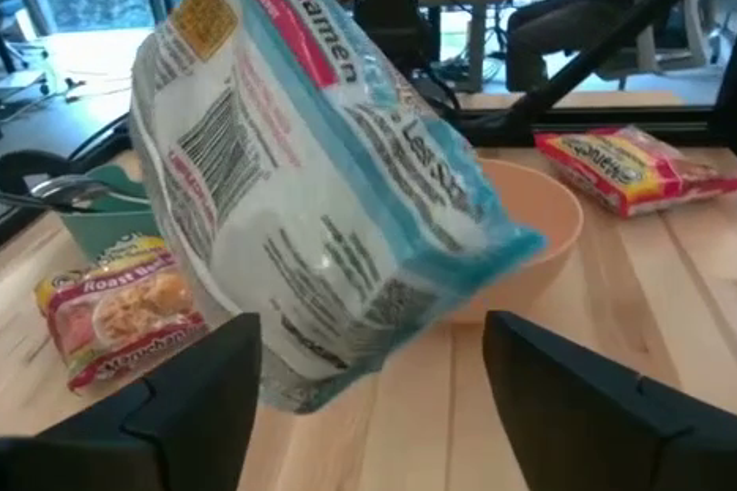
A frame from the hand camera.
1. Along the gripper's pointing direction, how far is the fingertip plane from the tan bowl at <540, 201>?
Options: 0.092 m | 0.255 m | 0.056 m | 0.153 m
0.255 m
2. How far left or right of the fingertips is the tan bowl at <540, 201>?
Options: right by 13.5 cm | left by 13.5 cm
right by 13.5 cm
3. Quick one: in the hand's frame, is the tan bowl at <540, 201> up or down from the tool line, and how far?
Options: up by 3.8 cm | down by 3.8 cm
down by 3.8 cm
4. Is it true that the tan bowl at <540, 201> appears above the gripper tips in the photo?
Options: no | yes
yes
